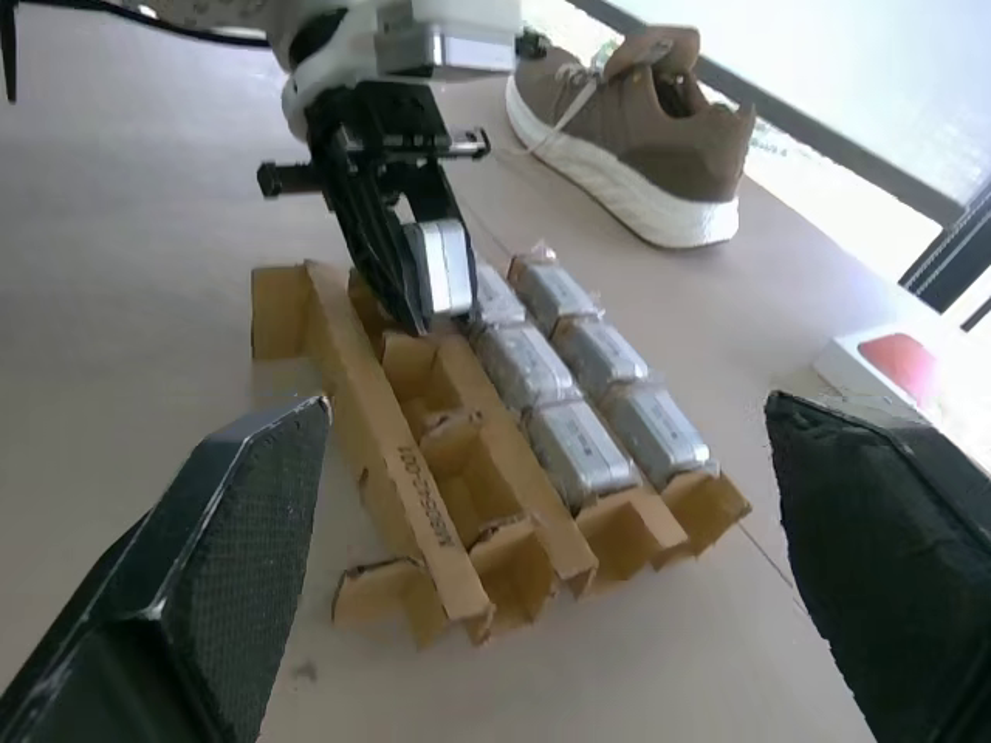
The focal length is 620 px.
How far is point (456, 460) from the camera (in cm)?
24.5
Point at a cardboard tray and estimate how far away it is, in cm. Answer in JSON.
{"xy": [480, 533], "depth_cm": 20.2}
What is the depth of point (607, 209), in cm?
48.8
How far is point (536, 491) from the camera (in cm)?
23.1
